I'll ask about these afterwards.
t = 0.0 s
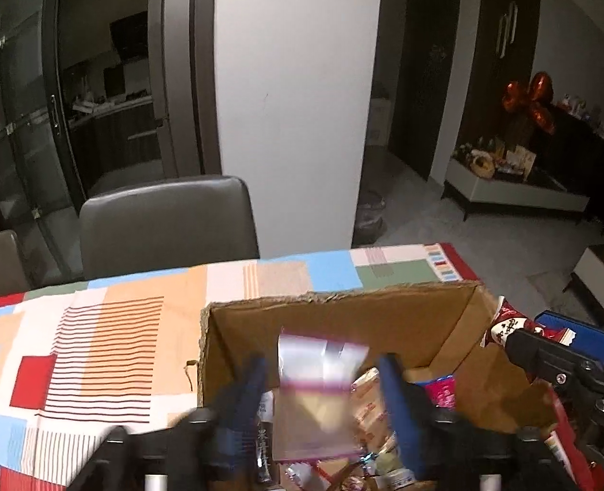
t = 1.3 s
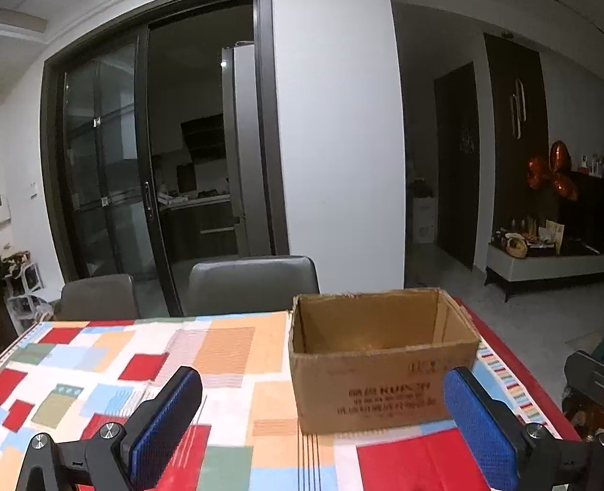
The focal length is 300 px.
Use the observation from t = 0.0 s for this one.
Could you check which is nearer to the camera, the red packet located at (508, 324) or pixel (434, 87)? The red packet located at (508, 324).
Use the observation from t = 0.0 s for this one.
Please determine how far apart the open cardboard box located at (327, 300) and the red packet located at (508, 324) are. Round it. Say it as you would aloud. Thirteen centimetres.
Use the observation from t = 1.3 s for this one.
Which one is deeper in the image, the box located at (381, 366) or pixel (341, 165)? Pixel (341, 165).
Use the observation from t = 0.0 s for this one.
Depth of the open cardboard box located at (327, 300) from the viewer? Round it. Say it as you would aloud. Twenty-one centimetres.
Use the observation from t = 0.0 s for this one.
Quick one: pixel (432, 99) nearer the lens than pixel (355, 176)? No.
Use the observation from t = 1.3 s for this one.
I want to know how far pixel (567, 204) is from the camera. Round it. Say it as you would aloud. One hundred ninety-three centimetres.
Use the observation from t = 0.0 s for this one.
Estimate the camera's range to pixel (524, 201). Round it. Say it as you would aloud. One hundred ninety-eight centimetres.
